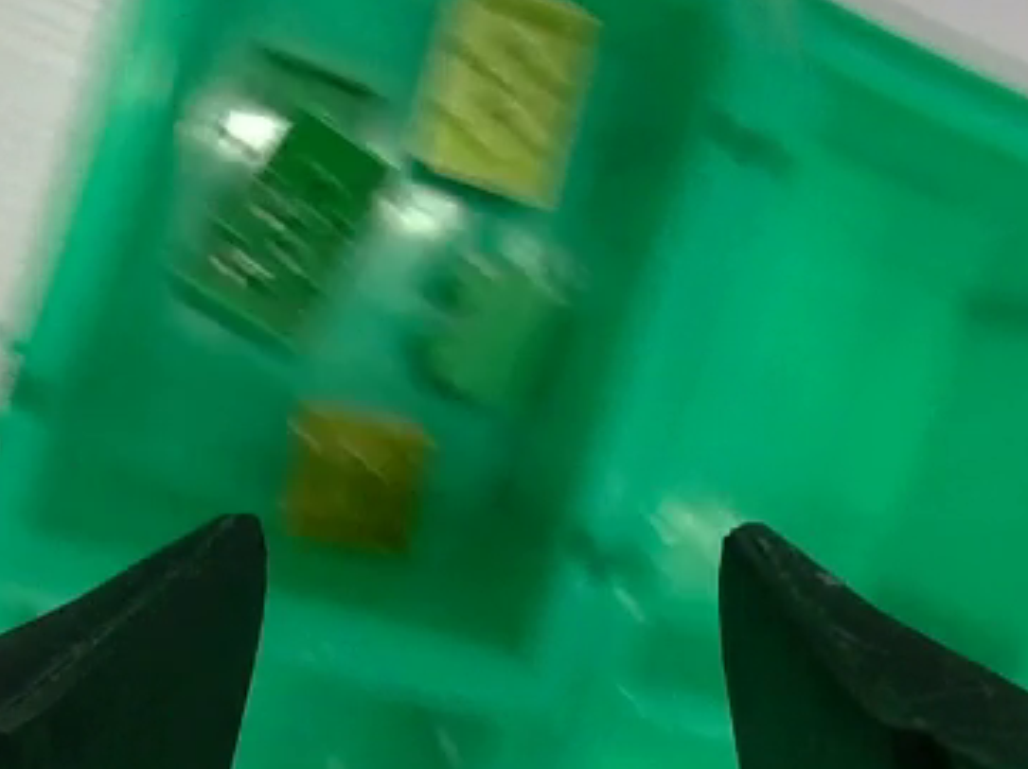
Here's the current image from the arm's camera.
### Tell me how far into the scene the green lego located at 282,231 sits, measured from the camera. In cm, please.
Looks like 24.9 cm.

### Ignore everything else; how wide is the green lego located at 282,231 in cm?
I'd put it at 2.8 cm.

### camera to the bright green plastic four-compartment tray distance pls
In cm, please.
It's roughly 31.8 cm from the lens.

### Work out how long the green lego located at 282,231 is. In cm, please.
I'd put the green lego located at 282,231 at 5.0 cm.

